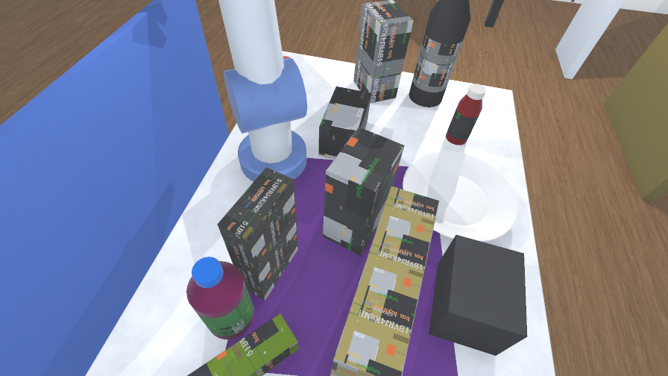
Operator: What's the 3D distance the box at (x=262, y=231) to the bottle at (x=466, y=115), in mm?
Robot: 459 millimeters
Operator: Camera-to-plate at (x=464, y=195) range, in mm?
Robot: 632 millimeters
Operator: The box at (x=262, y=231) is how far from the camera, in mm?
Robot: 394 millimeters
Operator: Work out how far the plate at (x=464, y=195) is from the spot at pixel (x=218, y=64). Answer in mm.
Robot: 1723 millimeters
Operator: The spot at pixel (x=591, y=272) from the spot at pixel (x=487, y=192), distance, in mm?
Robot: 955 millimeters
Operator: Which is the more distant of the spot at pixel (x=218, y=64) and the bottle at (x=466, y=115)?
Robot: the spot at pixel (x=218, y=64)
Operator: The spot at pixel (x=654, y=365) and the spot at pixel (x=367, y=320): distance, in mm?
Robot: 1276 millimeters
